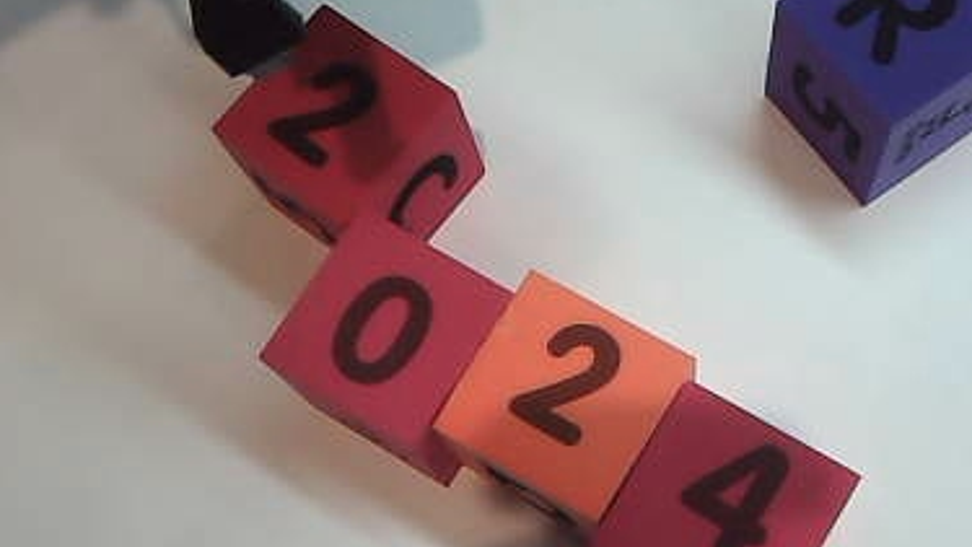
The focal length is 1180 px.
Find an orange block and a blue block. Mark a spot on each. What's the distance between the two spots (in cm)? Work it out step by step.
Orange block: pixel (566, 390), depth: about 30.3 cm
Blue block: pixel (900, 45), depth: about 32.3 cm
Offset in the image plane: about 13.1 cm
Depth offset = 32.3 - 30.3 = 2.0 cm
Distance = sqrt(offset in the image plane^2 + depth offset^2) = sqrt(13.1^2 + 2.0^2) = 13.3 cm
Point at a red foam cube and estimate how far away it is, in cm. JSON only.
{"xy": [727, 506], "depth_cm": 29.2}
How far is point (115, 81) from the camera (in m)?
0.40
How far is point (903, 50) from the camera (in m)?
0.32
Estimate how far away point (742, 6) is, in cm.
38.8
